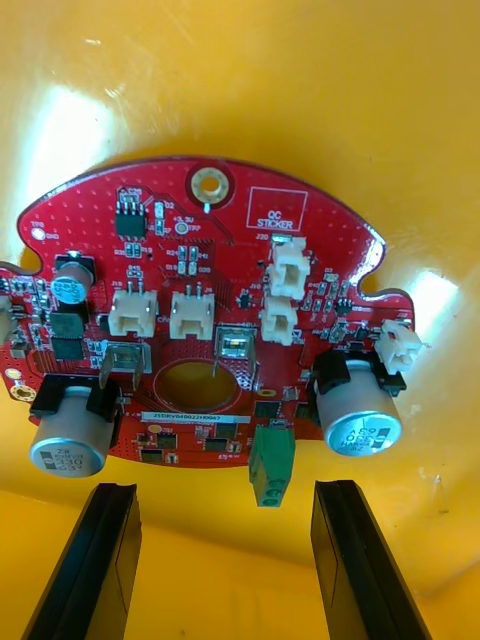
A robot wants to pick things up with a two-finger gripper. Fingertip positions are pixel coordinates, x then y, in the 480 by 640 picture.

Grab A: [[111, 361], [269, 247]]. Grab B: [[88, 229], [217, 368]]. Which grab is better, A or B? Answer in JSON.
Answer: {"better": "B", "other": "slips"}

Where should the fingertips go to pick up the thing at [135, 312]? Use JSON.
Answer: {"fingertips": [[161, 243], [167, 357]]}

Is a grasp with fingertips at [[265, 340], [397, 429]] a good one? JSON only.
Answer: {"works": true}

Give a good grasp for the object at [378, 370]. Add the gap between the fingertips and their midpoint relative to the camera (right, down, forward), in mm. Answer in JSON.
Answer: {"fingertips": [[274, 407], [467, 342]], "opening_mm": 44, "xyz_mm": [30, 15, 87]}

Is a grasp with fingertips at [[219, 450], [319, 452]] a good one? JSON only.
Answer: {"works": true}

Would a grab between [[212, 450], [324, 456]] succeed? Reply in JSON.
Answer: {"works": true}

